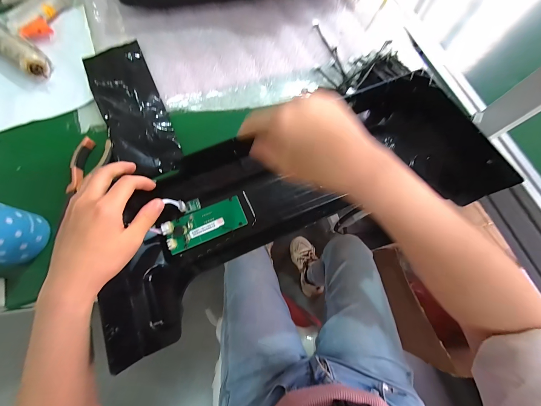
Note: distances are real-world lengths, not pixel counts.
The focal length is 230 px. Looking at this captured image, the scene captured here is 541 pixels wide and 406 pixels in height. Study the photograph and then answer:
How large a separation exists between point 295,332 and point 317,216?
13.67 inches

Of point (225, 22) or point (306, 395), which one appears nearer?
point (306, 395)

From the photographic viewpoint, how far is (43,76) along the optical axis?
0.393m

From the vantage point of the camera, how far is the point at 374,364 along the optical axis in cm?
43.8

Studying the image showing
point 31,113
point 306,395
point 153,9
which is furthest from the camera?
point 153,9

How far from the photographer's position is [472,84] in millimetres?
882

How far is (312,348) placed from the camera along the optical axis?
1.771 feet

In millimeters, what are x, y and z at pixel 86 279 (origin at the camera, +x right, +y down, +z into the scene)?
(-167, 69, 208)

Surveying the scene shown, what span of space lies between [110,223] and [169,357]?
98.4 cm

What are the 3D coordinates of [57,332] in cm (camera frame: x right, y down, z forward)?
(-18.5, 11.3, 20.0)

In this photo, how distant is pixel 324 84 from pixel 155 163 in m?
0.324

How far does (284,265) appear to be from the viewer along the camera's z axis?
1.070 m

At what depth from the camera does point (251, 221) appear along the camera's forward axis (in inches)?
13.03

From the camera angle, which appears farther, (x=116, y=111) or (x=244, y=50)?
(x=244, y=50)

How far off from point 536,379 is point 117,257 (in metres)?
0.366

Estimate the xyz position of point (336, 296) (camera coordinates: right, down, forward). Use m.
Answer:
(0.158, 0.225, 0.552)

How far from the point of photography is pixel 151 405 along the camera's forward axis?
874 millimetres

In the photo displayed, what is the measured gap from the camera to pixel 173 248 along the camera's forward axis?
31.1 centimetres

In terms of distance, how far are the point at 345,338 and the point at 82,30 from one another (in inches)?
31.51

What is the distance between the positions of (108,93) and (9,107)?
0.176 metres

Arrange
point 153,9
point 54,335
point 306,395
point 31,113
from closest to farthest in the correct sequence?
point 54,335
point 306,395
point 31,113
point 153,9

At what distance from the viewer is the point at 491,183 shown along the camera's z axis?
30.1 centimetres

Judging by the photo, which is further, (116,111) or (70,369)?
(116,111)
